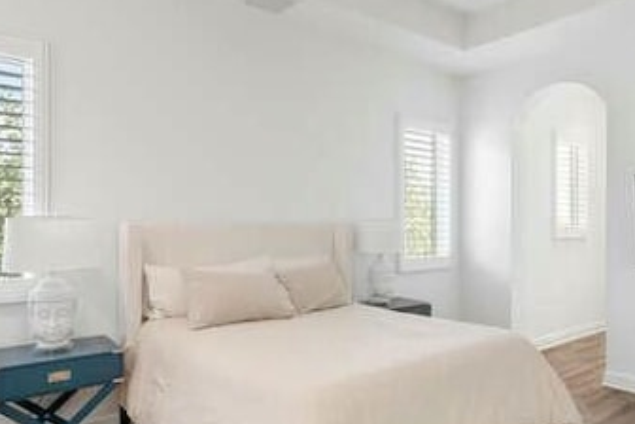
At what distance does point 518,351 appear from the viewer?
98.5 inches

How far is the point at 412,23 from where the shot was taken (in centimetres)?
430

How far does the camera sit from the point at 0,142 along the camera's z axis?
10.9 ft

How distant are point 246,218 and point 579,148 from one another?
4021 mm

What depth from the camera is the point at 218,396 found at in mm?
2301

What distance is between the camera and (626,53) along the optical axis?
156 inches

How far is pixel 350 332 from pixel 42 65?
90.0 inches

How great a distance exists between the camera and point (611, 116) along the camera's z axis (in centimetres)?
405

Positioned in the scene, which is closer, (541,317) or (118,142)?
(118,142)

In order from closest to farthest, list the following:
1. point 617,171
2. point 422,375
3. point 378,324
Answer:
point 422,375 → point 378,324 → point 617,171

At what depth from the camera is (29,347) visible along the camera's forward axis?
3.21 m

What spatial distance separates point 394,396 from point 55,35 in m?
2.85

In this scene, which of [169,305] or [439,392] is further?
[169,305]

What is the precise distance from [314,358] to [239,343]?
53 centimetres

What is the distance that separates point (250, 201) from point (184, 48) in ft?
3.63

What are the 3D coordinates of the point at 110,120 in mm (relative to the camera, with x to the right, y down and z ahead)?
(-1212, -543, 3608)

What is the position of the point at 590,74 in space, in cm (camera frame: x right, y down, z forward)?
(226, -114, 421)

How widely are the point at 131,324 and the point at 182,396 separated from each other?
104cm

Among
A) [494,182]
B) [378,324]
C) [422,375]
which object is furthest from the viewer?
[494,182]

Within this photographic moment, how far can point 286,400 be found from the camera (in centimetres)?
193

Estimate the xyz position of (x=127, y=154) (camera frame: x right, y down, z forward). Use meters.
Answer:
(-1.14, -0.34, 3.66)

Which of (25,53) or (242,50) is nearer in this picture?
(25,53)

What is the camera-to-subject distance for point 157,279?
3.50 meters
